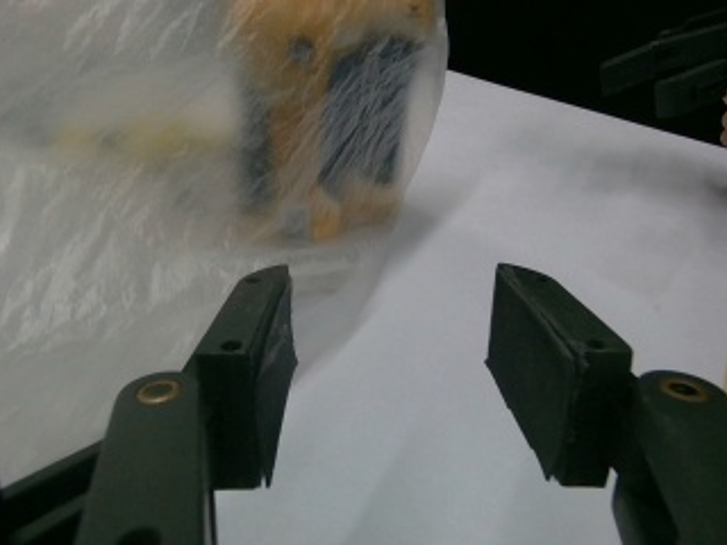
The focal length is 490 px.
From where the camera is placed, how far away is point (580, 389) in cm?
7.2

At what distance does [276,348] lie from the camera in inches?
3.29

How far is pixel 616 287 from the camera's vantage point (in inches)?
11.68

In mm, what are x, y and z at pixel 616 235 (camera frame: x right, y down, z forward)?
(174, -26, 345)

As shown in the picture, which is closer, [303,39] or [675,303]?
[303,39]

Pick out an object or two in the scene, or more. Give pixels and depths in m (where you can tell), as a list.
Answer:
- bag (35,194)
- bottles (341,103): 0.224 m

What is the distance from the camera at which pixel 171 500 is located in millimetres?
50

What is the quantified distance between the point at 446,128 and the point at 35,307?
0.358 metres

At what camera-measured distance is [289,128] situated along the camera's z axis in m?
0.220

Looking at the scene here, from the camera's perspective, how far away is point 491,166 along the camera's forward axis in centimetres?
40.4

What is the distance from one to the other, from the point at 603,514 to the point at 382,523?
84mm

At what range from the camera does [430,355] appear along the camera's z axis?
0.236 m

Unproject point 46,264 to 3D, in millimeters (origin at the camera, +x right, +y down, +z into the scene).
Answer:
(-161, -4, 244)

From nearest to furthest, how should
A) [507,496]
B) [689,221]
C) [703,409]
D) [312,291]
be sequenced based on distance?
[703,409]
[507,496]
[312,291]
[689,221]

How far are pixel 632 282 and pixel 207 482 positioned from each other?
12.09 inches

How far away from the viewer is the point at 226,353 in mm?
72

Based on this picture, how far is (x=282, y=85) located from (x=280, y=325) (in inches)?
5.92

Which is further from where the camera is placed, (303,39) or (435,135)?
(435,135)
